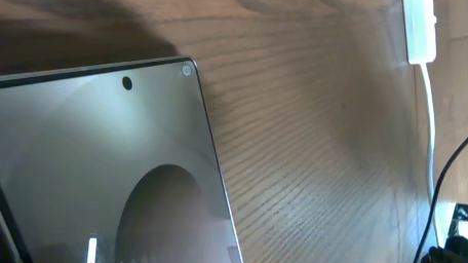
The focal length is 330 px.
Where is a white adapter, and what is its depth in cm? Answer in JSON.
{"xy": [417, 31], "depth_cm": 39.3}
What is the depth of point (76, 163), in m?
0.08
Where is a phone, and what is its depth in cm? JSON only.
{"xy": [85, 138], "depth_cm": 8.3}
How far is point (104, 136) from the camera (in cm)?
8.7
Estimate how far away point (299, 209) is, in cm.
19.2
